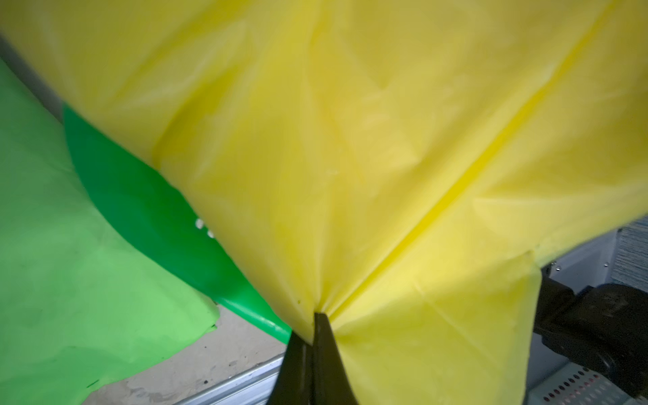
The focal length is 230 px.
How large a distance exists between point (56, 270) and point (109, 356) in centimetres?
7.3

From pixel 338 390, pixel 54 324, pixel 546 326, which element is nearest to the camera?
pixel 338 390

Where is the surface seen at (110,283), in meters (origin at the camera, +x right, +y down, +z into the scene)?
(-0.140, 0.054, 0.153)

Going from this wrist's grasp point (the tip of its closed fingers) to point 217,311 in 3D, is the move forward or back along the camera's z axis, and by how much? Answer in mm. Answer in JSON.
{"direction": "forward", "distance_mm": 102}

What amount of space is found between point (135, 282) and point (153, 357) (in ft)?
0.222

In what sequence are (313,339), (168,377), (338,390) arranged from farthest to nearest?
(168,377)
(313,339)
(338,390)

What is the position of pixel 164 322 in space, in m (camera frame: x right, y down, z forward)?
(-0.118, 0.090, 0.175)

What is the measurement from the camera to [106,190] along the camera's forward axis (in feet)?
0.404

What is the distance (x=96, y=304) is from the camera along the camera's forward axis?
0.500 ft

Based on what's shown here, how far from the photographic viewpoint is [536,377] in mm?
454

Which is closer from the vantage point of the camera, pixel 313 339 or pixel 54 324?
pixel 313 339

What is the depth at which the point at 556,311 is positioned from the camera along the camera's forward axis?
0.916 feet

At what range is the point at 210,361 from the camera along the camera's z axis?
225 mm

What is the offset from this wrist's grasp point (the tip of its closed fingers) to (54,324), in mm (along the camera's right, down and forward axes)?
(-172, 27, 52)

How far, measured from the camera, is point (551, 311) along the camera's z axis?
28.2 cm

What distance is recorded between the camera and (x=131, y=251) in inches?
6.08

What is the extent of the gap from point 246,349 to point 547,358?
0.592 m

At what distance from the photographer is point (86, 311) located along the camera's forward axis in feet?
0.497

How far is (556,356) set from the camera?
45.7 centimetres

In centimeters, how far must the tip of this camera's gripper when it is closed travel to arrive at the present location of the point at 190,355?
19.5

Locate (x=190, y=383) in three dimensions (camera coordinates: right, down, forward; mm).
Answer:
(-127, 173, 225)

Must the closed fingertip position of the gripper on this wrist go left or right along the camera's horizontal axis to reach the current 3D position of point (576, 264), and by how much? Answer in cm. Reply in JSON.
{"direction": "right", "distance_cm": 44.6}

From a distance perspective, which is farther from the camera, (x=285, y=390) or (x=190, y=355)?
(x=190, y=355)

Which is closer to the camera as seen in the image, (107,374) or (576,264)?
(107,374)

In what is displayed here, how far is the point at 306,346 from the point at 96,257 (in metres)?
0.159
